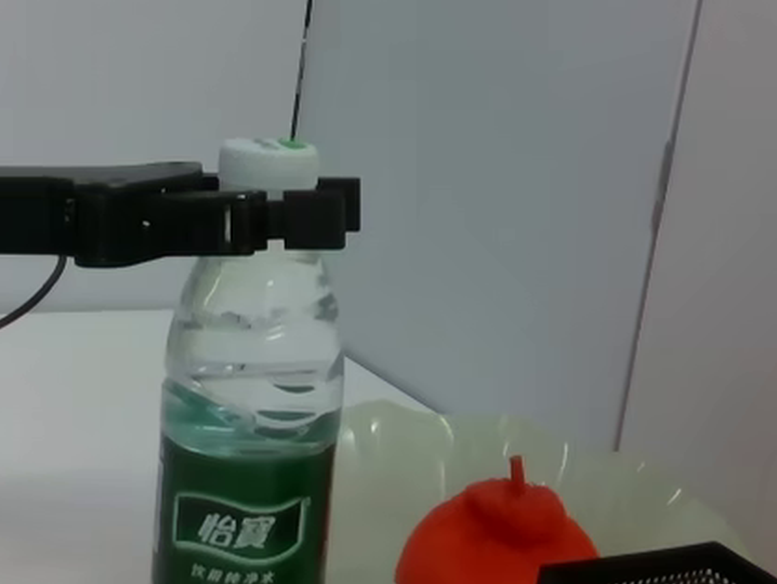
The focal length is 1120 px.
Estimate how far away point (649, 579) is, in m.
0.34
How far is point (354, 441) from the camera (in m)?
0.56
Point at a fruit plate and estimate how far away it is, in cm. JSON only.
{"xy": [404, 460], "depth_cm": 57.4}
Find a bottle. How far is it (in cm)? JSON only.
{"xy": [255, 358], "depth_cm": 39.2}
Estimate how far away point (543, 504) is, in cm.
46.1
